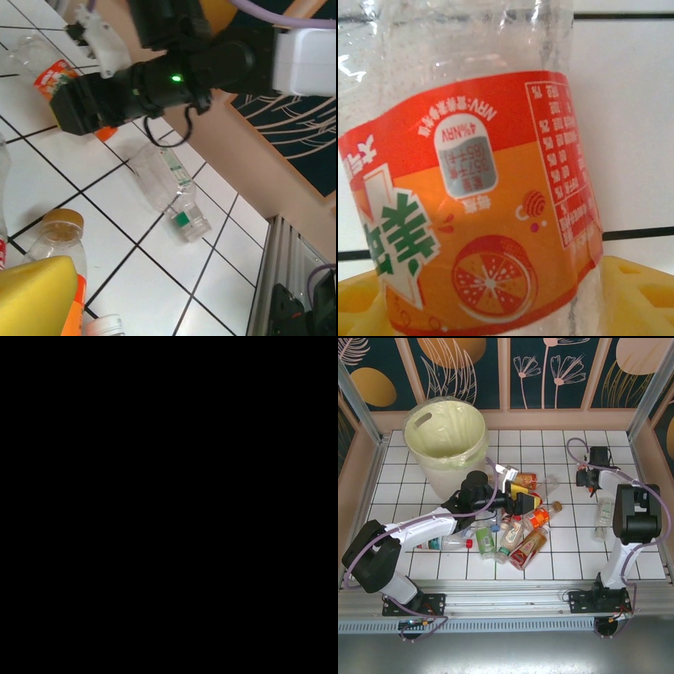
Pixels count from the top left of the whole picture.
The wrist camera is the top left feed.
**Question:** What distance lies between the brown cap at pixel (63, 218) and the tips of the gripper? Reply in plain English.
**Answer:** approx 23.0 cm

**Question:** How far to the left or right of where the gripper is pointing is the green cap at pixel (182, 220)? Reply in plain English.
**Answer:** Maybe 4.0 cm left.

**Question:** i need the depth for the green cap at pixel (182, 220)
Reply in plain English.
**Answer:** Around 40.6 cm.

